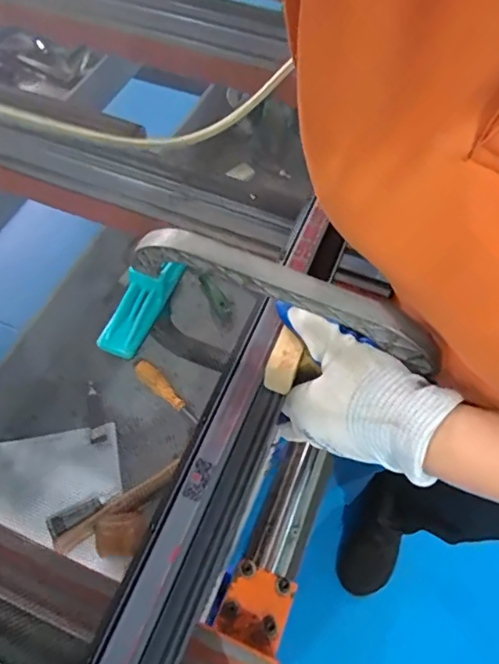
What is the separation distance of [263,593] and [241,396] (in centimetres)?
17.3

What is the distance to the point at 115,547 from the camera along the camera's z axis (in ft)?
2.246

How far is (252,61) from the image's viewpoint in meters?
0.733

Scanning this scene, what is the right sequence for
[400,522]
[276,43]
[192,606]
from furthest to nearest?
[400,522] → [276,43] → [192,606]

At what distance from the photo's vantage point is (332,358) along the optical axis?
0.339 metres

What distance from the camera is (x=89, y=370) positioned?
2.809 feet

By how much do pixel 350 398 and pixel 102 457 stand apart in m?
0.565

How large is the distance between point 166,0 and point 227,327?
1.608 feet

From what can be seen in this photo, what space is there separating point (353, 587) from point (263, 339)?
0.888 m

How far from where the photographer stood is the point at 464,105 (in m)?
0.182

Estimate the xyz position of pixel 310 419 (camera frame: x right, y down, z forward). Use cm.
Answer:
(4.1, 5.9, 35.4)

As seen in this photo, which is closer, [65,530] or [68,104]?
[65,530]

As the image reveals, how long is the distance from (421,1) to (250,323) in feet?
0.796

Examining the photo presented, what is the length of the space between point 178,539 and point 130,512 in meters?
0.463

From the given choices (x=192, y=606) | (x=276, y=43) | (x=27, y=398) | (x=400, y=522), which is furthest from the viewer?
(x=400, y=522)

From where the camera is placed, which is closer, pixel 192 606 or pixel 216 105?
pixel 192 606

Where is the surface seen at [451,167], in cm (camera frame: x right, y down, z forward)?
(7.8, -6.3, 20.3)

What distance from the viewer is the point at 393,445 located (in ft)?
1.024

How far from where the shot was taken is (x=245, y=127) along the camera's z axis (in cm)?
112.2

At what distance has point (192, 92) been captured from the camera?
4.732ft

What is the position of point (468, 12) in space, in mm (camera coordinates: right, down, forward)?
(67, -99, 162)

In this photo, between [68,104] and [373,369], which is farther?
[68,104]

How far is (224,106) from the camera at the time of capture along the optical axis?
1.090 metres
